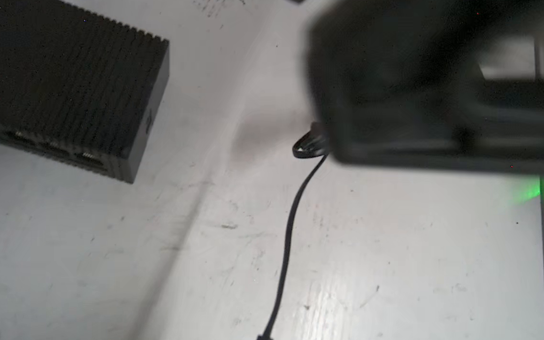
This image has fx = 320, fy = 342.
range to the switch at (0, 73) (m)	0.136
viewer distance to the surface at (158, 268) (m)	0.151
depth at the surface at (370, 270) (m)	0.190
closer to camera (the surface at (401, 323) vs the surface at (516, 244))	surface at (401, 323)
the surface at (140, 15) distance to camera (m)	0.201
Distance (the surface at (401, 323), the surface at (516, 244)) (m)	0.119
